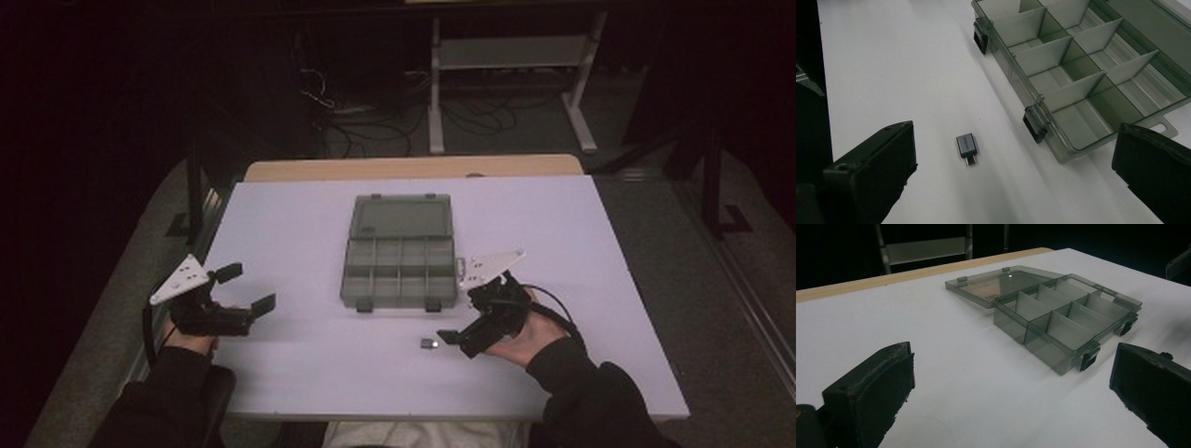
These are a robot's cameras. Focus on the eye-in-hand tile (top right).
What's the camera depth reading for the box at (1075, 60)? 19.9 centimeters.
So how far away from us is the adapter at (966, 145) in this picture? 17.5 centimeters.
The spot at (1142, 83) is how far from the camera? 21.4 centimeters.
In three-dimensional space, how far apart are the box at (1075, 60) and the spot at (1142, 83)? 8.1 centimeters.
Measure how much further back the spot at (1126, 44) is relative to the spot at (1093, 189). 4.9 centimeters.
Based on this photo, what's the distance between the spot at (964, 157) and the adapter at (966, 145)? 1.0 centimeters.
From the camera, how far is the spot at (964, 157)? 17.4 centimeters.
